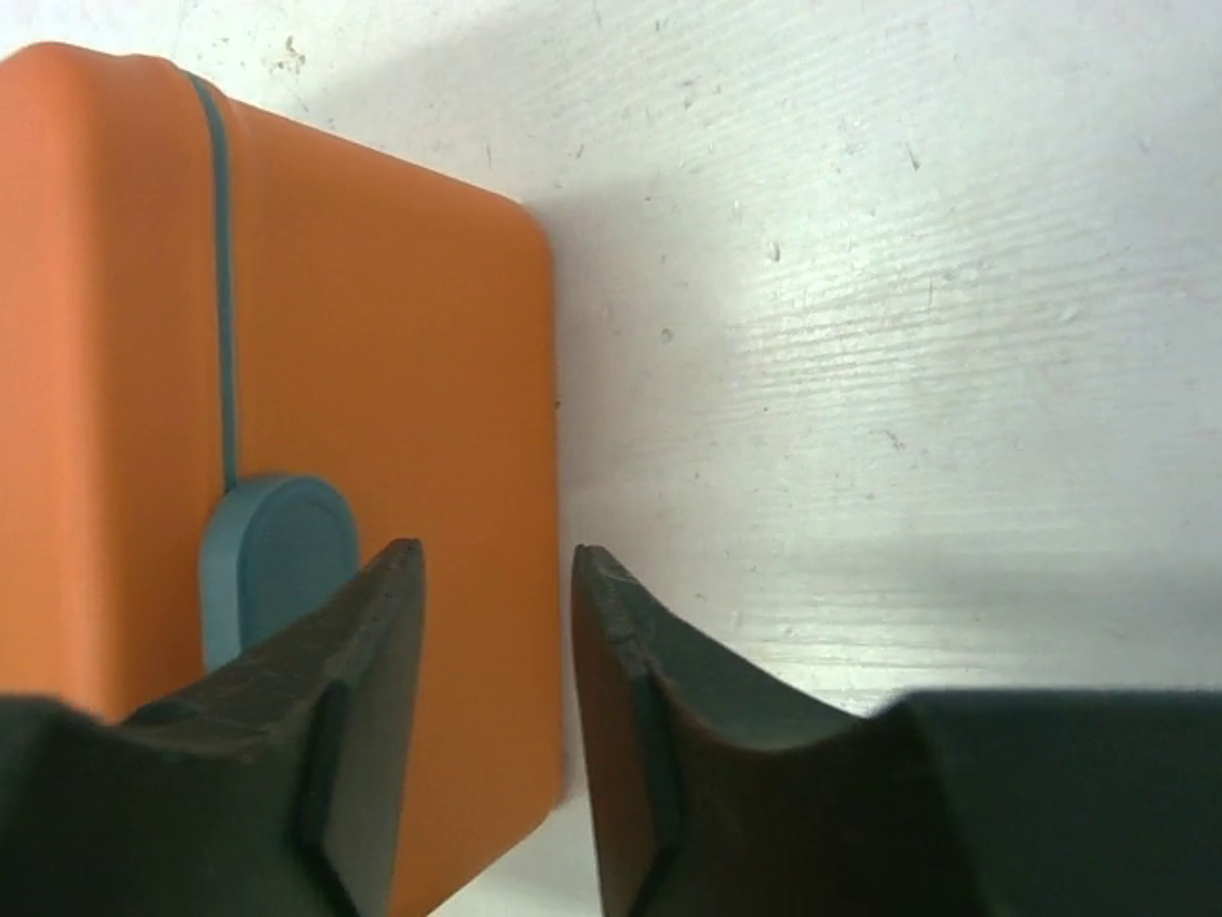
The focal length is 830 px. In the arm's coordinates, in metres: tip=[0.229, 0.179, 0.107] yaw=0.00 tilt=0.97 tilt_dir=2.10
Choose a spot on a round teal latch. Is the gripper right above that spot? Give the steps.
Round teal latch: pixel (277, 562)
Going straight down, the gripper lands at: (722, 498)
Gap right in the image ≈ -0.038 m
Gap up in the image ≈ -0.002 m
Image right, in the arm's axes = (cos(yaw), sin(yaw)) = (cos(0.00), sin(0.00)) = (1.000, 0.000)
Image up, in the arm's axes = (-sin(yaw), cos(yaw)) = (0.000, 1.000)
Move = gap right · image right + gap up · image up = -0.038 · (1.000, 0.000) + (-0.002) · (0.000, 1.000) = (-0.038, -0.002) m
Target = tip + move = (0.229, 0.179) + (-0.038, -0.002) = (0.191, 0.177) m
Distance to move = √((-0.038)² + (-0.002)²) = 0.038 m
Lined up (within 0.02 m)? 0.038 ≥ 0.02, so no
